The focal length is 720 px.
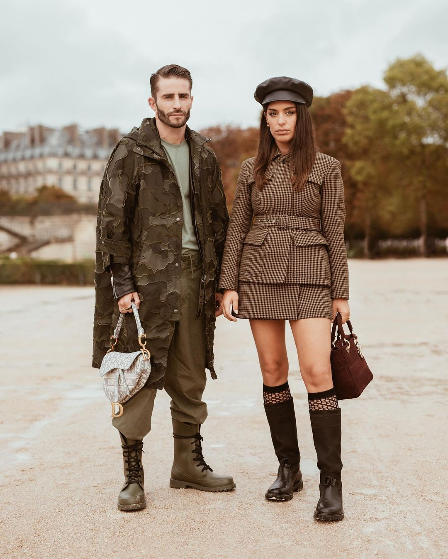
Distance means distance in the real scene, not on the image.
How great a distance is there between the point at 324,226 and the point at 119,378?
135 centimetres

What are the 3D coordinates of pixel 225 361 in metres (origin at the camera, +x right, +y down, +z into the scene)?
(0.02, 1.01, 8.83)

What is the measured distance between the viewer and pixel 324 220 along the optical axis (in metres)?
3.82

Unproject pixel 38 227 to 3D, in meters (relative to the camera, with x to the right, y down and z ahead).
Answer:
(-12.67, -3.58, 49.28)

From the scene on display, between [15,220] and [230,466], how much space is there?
48415 mm

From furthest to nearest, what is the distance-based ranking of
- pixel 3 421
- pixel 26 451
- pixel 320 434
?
pixel 3 421, pixel 26 451, pixel 320 434

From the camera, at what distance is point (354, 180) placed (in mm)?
46500

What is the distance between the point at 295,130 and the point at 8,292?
2373cm

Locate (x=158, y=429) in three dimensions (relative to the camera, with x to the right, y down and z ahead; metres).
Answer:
(-0.51, 1.16, 5.58)

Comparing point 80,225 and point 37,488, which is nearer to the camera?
point 37,488

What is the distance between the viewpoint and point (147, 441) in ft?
17.2

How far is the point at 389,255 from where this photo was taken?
48219mm

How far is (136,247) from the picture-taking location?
12.8 ft

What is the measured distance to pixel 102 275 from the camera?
3.96 metres

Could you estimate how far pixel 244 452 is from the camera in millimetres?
4852

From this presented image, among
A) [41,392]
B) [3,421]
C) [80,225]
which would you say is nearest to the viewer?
[3,421]

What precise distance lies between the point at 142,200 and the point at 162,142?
1.20 ft

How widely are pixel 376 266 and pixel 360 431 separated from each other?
29287 millimetres

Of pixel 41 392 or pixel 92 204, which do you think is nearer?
pixel 41 392

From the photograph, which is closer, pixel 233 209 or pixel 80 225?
pixel 233 209

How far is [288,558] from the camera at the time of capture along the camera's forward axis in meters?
3.06

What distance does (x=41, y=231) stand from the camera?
161ft

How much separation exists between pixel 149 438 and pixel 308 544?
230cm
